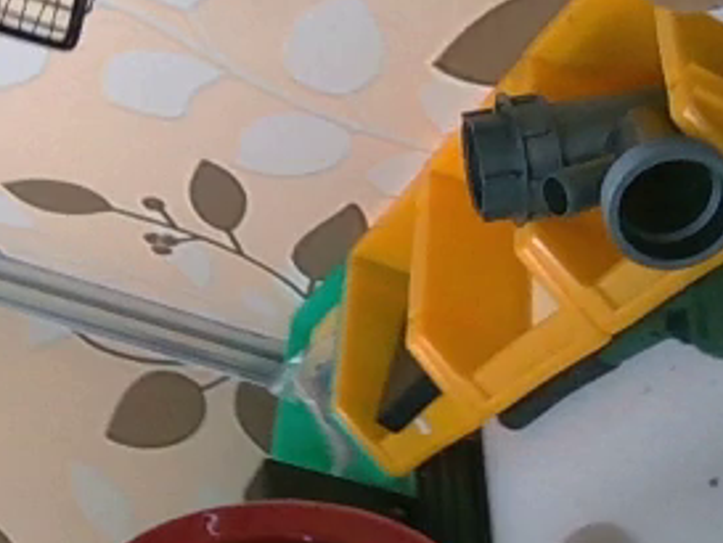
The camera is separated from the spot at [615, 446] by 56cm.
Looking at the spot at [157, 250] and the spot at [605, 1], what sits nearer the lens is the spot at [605, 1].
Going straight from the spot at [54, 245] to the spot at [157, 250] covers 9cm.
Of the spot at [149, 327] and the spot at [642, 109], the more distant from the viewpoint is the spot at [149, 327].
